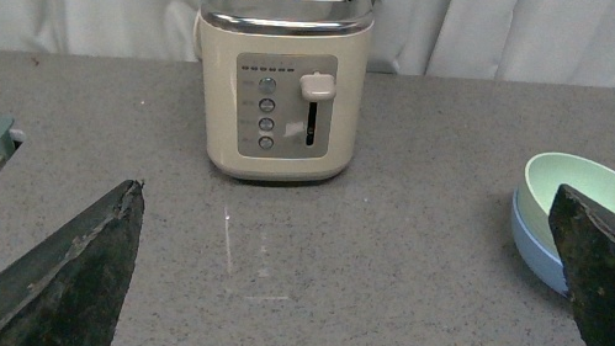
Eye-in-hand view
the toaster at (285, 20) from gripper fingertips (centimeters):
30.6
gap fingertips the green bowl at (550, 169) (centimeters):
40.0
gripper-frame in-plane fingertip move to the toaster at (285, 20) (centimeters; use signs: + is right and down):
[-1.9, 6.9]
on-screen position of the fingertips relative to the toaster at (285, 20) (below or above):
below
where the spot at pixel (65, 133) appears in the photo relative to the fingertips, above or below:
above
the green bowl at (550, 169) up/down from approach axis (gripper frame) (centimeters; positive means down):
19.9
